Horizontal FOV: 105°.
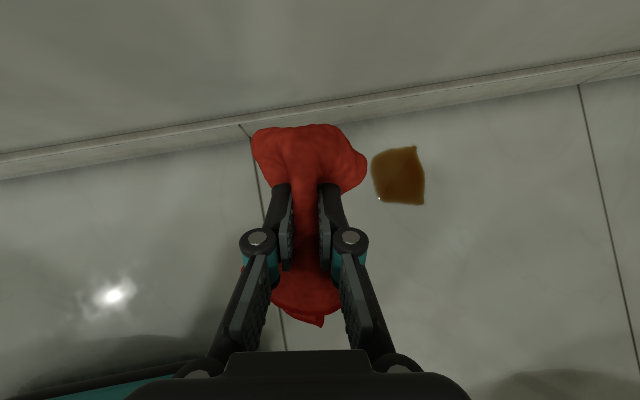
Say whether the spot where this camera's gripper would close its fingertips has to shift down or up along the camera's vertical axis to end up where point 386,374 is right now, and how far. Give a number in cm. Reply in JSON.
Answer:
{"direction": "down", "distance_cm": 2.8}

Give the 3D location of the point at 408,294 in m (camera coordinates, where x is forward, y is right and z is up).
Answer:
(0.430, 0.153, -0.164)

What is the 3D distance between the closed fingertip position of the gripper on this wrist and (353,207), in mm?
304

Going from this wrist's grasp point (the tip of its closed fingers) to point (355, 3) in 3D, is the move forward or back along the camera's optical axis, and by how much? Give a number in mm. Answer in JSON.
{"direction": "forward", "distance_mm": 59}

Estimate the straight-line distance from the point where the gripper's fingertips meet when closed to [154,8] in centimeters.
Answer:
17.7

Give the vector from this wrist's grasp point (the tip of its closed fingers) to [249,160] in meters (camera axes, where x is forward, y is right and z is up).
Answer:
(0.295, -0.115, 0.077)

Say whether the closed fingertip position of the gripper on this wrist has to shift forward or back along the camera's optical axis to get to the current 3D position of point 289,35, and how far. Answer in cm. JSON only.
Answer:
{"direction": "forward", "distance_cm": 8.1}

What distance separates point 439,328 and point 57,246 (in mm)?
662

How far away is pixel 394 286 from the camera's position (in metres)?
0.430

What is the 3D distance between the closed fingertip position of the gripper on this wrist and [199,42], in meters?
0.182

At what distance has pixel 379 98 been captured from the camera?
364 millimetres

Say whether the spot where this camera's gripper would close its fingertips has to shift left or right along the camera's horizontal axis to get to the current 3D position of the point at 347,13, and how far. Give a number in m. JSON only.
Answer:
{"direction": "right", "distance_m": 0.030}

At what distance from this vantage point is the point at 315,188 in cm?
12.7

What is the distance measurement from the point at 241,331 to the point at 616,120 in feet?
2.313

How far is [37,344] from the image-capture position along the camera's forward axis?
40.9 cm

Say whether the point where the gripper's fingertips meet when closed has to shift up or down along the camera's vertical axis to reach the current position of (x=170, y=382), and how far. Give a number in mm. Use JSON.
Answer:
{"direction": "down", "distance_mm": 28}

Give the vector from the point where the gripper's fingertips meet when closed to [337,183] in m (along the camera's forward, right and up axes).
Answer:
(0.009, 0.018, 0.018)

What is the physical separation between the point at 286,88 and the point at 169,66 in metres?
0.126

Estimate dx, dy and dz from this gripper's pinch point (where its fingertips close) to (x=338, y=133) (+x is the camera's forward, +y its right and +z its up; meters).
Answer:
(0.000, 0.018, 0.045)

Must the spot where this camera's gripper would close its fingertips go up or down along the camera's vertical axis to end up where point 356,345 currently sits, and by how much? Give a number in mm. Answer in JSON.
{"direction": "down", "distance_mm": 38}
